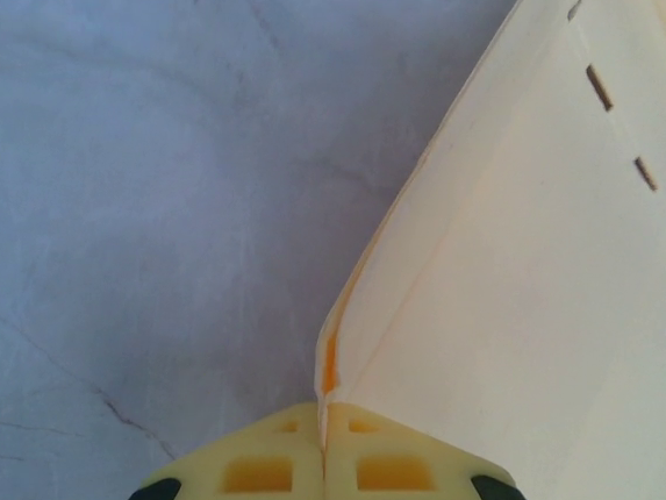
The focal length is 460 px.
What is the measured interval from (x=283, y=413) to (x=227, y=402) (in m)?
0.04

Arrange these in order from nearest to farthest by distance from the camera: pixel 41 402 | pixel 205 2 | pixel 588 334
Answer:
pixel 41 402
pixel 205 2
pixel 588 334

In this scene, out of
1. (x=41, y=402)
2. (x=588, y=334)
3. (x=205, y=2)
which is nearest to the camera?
(x=41, y=402)

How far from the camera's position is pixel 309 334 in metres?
0.12

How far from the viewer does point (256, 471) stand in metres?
0.07

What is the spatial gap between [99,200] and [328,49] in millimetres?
75

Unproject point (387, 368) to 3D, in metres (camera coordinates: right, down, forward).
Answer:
(0.015, 0.033, 0.129)

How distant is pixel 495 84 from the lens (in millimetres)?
154

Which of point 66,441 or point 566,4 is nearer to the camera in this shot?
point 66,441

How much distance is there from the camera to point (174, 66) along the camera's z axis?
0.367 feet

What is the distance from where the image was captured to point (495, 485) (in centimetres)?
6.1

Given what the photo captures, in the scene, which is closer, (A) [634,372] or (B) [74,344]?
(B) [74,344]

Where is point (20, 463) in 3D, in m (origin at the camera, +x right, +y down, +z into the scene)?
(-0.066, 0.045, 0.093)

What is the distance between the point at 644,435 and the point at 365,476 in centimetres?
16.3

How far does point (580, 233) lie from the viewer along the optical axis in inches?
6.48

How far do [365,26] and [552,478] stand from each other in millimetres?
159

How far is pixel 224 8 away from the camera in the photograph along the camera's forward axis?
4.65 inches

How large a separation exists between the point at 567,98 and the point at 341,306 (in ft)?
0.38

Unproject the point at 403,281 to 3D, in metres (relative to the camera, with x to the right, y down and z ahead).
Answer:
(0.021, 0.009, 0.134)

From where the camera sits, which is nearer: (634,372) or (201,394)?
(201,394)

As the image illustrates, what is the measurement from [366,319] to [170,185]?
0.207 ft

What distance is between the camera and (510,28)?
0.16 meters

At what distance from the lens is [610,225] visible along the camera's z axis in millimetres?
172
